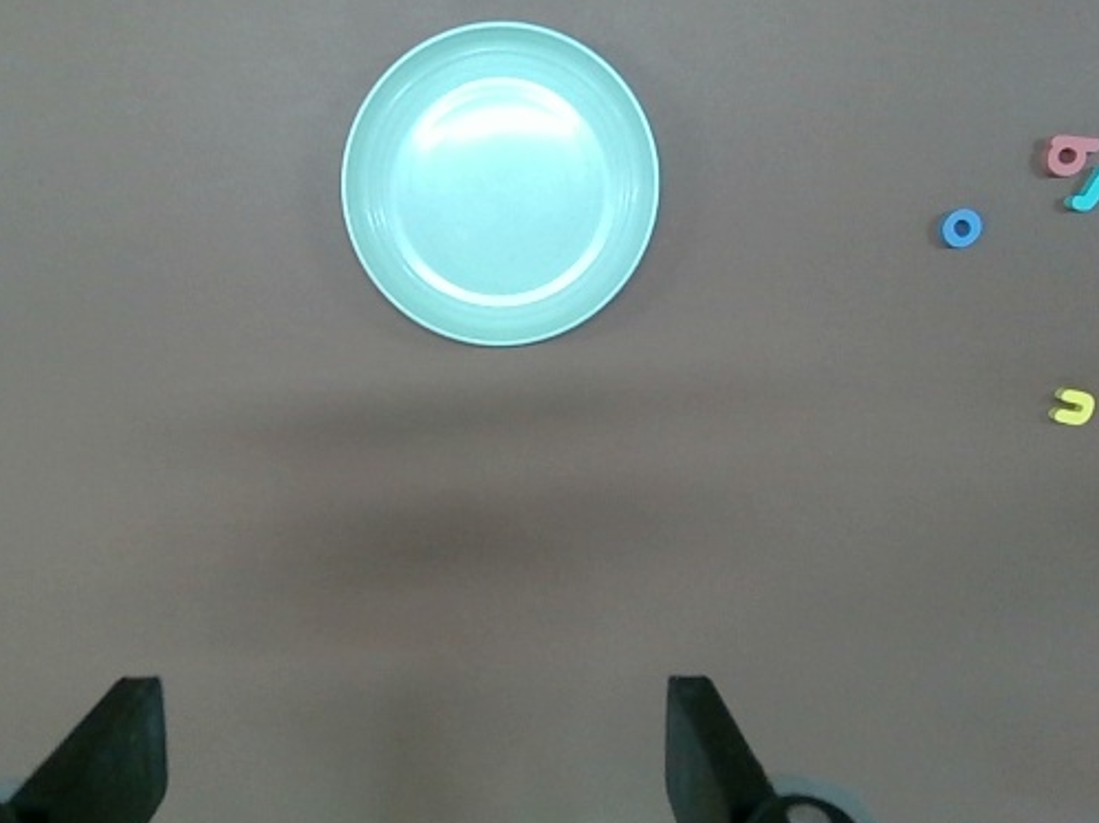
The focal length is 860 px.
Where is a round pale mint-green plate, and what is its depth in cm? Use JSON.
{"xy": [501, 170], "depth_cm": 55.0}
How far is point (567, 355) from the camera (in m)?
0.58
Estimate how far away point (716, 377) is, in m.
0.58
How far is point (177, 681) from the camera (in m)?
0.63
